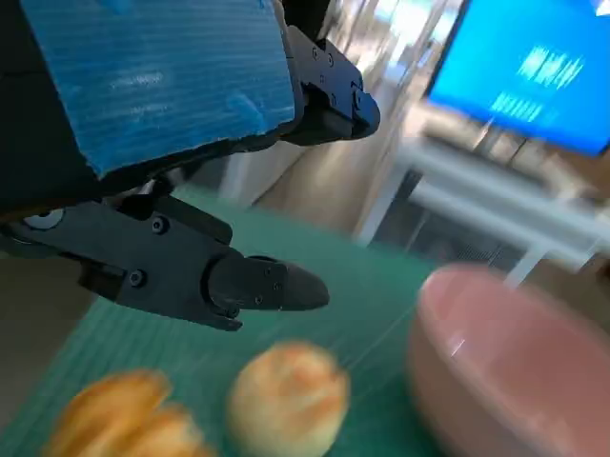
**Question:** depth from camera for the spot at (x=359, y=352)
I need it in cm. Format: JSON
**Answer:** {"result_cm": 34.5}

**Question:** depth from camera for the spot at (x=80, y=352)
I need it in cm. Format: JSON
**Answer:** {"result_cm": 25.1}

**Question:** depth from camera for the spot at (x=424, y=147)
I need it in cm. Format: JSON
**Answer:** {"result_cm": 105.2}

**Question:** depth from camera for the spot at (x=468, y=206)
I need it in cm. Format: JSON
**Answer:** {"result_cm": 105.5}

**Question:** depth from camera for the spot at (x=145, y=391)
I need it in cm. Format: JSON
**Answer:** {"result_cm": 19.1}

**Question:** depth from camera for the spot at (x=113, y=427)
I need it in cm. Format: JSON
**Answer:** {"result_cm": 16.5}

